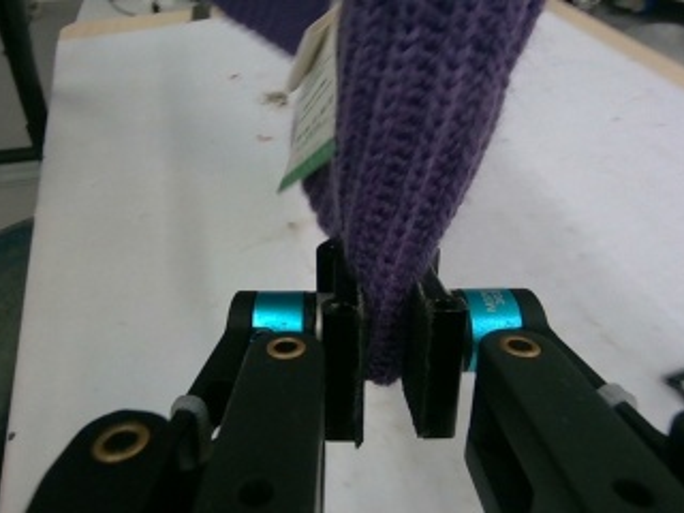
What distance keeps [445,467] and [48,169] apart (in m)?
0.291

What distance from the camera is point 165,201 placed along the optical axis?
0.276 m

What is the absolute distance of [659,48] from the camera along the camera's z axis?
2034 mm

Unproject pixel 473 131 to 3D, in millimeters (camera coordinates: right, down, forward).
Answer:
(22, -21, 79)

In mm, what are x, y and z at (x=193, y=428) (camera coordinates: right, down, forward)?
(-20, 23, 61)

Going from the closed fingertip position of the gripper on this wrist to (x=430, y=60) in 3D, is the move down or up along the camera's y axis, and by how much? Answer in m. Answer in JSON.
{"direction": "up", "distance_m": 0.038}

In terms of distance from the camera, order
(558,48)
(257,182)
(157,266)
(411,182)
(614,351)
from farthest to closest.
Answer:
(558,48)
(257,182)
(157,266)
(614,351)
(411,182)

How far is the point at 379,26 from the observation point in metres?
0.075

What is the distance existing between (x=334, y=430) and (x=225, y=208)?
21.1 centimetres

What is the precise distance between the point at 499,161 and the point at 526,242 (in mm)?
78

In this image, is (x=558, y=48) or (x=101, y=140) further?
(x=558, y=48)

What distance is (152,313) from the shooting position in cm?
22.0

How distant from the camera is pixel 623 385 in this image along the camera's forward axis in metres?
0.206

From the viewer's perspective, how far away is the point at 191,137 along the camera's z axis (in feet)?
1.060

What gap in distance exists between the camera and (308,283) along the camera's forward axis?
23.8 centimetres

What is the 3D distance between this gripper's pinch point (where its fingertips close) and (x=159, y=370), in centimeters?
12.9

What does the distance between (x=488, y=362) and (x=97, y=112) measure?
0.364 meters

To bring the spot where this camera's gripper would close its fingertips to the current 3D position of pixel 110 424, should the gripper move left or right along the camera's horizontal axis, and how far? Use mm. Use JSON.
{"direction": "left", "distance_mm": 33}

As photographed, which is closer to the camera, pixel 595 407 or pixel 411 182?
pixel 595 407

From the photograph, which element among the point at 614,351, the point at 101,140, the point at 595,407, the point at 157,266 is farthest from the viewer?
the point at 101,140

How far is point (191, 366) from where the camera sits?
0.662ft

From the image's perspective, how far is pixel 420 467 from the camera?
178mm

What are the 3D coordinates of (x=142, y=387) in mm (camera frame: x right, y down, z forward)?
(-85, 56, 194)

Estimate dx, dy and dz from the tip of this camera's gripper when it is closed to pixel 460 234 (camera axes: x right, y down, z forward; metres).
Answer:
(0.063, -0.019, 0.156)

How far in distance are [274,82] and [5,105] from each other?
159.5 cm

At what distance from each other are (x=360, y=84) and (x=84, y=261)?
215 mm

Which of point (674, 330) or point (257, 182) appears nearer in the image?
point (674, 330)
